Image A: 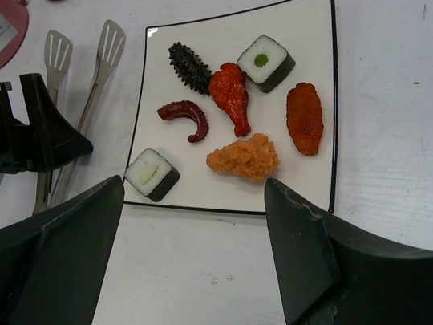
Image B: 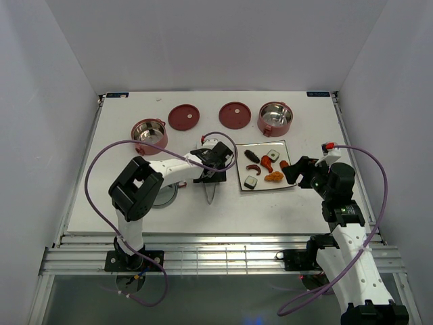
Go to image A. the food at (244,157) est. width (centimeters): 4
